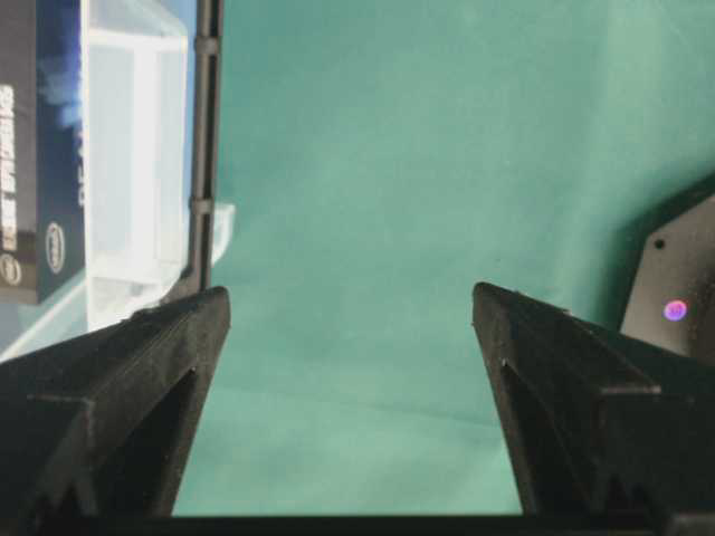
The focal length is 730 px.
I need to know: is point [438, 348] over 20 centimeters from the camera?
Yes
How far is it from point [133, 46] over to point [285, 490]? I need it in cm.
32.1
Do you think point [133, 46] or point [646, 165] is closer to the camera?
point [133, 46]
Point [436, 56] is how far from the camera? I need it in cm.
35.1
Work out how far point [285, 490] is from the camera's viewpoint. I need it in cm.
45.3
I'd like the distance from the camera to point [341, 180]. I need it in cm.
37.6
